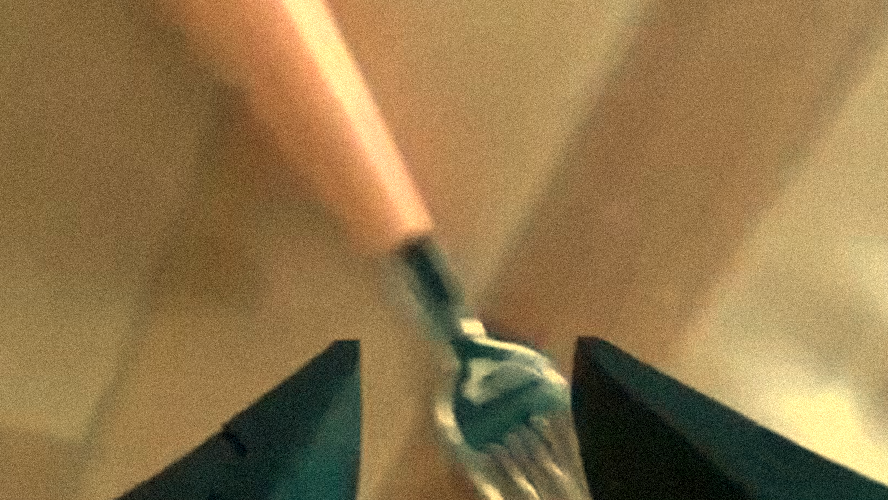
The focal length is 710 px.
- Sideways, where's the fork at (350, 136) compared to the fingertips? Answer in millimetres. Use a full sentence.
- The horizontal offset in the image from the tool tip to the fork at (350, 136) is 19 mm to the left.
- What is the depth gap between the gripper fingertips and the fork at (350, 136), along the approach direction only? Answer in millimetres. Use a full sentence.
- Looking down the gripper's axis, the fingertips are behind the fork at (350, 136) by 7 mm.
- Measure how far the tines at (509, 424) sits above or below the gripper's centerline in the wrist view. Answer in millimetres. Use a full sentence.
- In the eye-in-hand camera, the up/down gap between the gripper's aim and the tines at (509, 424) is 24 mm down.
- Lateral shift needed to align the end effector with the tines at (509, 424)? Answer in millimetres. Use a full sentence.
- In the left-right direction, the tines at (509, 424) are displaced from the claw by 9 mm to the right.
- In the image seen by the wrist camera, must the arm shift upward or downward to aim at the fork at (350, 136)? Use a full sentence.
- In the camera picture, the vertical way to aim at the fork at (350, 136) is up.
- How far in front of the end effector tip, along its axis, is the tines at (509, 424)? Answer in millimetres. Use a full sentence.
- Along the tool axis, the tines at (509, 424) sit beyond the tool tip by 20 mm.
